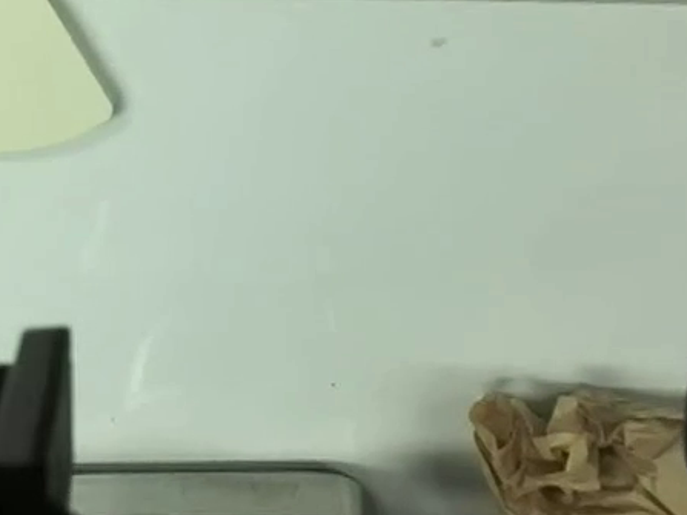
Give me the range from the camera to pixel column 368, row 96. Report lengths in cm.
50.3
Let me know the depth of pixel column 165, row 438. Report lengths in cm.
57.4
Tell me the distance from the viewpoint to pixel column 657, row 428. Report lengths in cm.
54.9
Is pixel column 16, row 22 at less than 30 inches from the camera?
Yep
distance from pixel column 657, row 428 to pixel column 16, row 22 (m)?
0.343
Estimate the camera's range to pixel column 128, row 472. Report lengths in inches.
22.4
